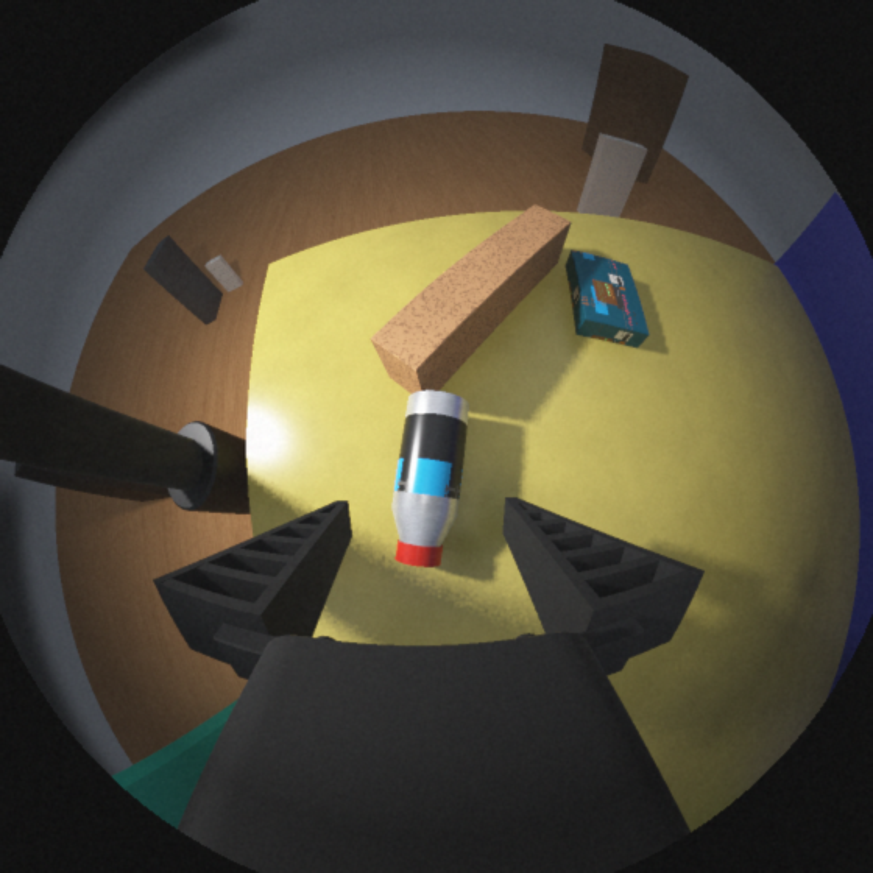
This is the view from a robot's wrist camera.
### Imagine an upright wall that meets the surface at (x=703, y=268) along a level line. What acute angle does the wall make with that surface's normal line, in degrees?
0

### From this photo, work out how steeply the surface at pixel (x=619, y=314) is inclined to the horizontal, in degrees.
0

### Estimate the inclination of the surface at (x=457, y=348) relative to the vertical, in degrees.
0

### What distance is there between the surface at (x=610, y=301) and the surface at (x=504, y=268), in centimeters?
11.2

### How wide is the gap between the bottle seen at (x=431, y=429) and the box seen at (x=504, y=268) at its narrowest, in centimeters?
0.5

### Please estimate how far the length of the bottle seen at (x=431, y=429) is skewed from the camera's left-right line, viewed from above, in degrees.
83

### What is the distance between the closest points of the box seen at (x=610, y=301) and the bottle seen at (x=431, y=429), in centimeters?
12.9

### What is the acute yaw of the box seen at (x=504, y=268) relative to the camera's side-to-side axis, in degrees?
50

